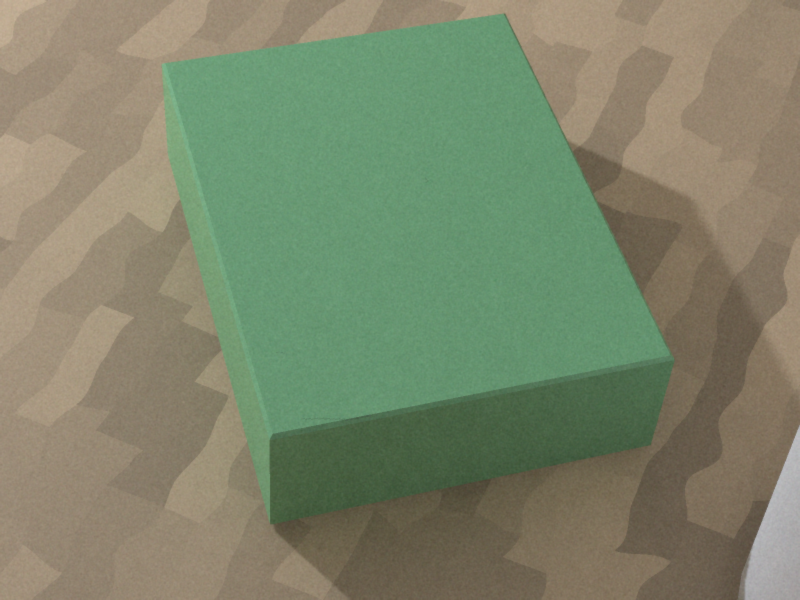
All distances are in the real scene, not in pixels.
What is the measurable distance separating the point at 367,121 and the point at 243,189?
0.035m

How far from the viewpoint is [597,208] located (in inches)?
14.68

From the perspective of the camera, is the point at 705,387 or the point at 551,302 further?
the point at 705,387

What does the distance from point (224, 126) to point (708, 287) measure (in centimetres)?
12.0

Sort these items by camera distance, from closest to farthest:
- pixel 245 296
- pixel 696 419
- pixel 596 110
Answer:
pixel 245 296 < pixel 696 419 < pixel 596 110

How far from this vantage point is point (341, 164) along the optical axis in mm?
377

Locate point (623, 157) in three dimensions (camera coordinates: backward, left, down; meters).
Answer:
(-0.429, -0.056, -0.036)

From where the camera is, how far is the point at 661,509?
1.181ft

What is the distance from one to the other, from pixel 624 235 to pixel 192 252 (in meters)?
0.104

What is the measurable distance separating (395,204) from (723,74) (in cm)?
12.5

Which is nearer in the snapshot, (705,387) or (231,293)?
(231,293)

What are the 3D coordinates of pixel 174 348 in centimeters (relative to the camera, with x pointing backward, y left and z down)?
(-38.1, 5.1, 1.1)

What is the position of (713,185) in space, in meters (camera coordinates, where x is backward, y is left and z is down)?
(-0.424, -0.078, -0.029)

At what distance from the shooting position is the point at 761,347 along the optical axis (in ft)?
1.281

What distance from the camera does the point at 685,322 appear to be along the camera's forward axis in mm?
394

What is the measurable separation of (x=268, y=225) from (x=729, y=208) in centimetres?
12.3

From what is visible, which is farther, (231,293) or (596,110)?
(596,110)

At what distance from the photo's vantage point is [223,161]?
376 millimetres

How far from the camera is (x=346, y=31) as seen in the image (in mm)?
454

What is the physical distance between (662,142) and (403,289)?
0.109 metres

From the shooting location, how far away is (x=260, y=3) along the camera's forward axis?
1.509 feet

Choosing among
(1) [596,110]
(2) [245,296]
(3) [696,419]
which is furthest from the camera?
(1) [596,110]

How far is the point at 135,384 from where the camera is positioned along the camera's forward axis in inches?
14.73
